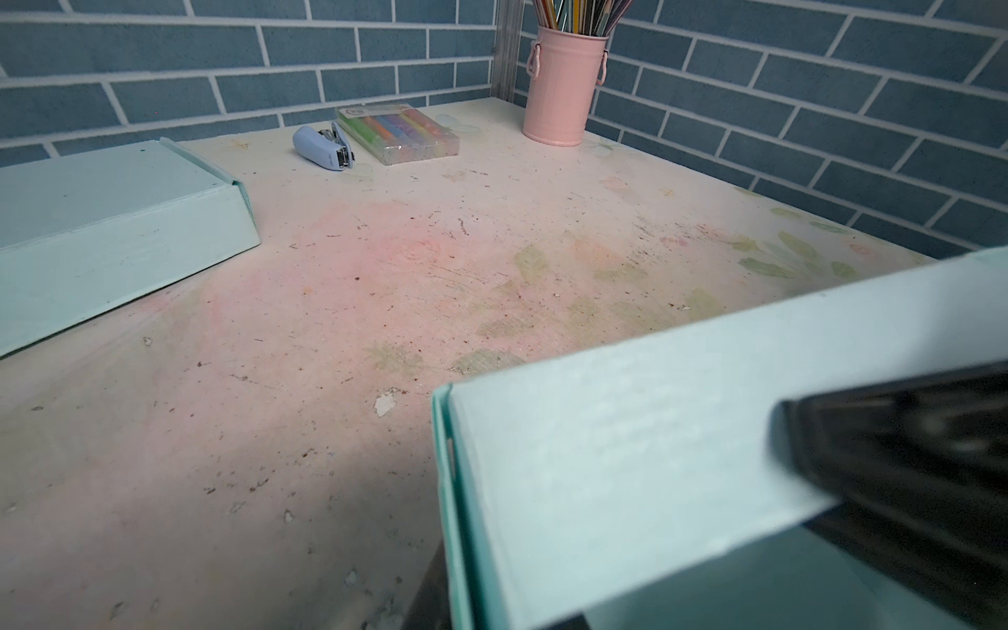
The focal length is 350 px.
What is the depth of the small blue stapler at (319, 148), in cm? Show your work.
Actual size: about 5.7 cm
Edge pixels: (297, 151), (349, 144)
Size in the image = sqrt((349 - 297)^2 + (151 - 144)^2) = 52 px
Depth = focal length * actual size / size in the image = 350 * 5.7 / 52 = 38.4 cm
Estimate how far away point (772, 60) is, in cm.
45.8
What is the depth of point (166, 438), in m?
0.161
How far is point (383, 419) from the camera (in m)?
0.180
